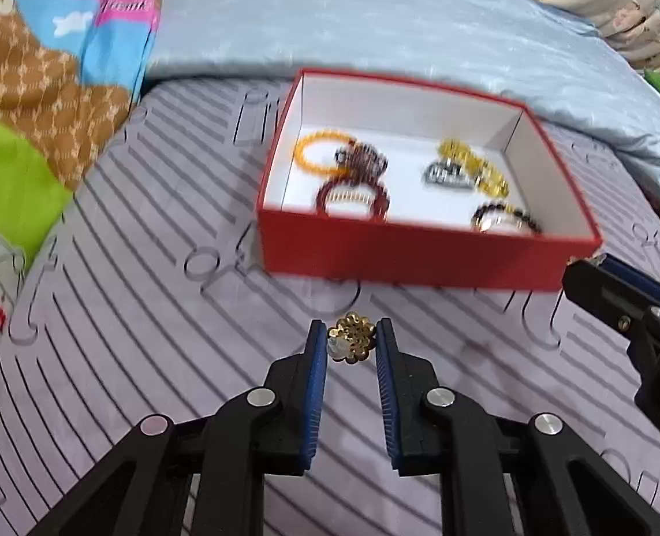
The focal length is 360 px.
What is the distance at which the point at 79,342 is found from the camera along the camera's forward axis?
0.195 m

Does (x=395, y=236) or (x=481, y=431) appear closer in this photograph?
(x=481, y=431)

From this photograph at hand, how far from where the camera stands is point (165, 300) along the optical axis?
222mm

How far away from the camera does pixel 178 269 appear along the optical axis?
0.772 feet

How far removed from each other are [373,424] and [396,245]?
105 mm

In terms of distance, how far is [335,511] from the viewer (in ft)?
0.525

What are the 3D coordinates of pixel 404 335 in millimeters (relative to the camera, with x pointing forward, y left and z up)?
(222, -47, -44)

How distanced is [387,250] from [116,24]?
50.8 cm

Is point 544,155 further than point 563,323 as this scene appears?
Yes

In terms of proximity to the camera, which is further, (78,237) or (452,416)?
(78,237)

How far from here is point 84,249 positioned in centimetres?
23.5

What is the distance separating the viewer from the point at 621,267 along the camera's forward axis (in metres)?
0.119

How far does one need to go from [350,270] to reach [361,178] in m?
0.099

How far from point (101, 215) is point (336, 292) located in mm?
209

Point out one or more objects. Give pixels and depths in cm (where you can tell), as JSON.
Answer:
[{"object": "dark bead bracelet", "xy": [509, 218]}, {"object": "small gold flower-shaped earring", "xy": [350, 345], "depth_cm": 13.0}, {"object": "striped purple mat", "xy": [165, 324], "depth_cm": 21.2}, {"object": "orange bead bracelet", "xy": [312, 151]}, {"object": "red box", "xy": [425, 249], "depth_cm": 20.4}]

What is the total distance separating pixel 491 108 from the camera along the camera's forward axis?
0.302m

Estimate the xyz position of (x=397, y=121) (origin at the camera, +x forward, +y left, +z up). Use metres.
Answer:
(0.326, -0.066, 0.145)

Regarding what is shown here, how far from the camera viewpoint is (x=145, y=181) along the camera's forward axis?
280 millimetres
